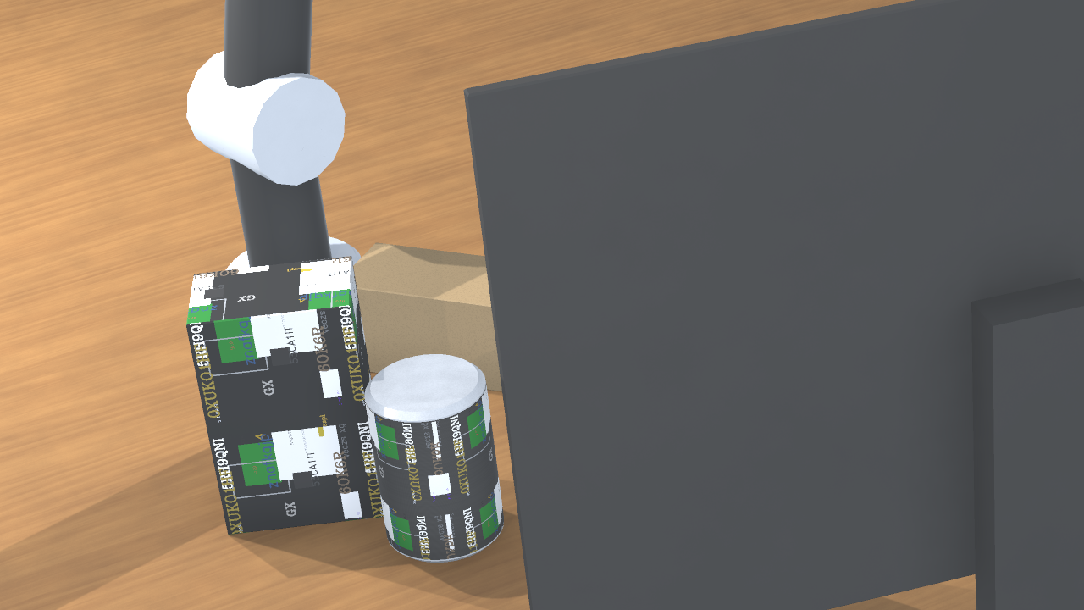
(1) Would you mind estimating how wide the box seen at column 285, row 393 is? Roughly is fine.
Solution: 0.1 meters
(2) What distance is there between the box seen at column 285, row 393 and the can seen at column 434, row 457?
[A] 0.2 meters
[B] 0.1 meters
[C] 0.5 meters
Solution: [B] 0.1 meters
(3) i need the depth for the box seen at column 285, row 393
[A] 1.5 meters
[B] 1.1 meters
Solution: [A] 1.5 meters
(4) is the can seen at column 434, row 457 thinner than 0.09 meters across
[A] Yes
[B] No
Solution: [A] Yes
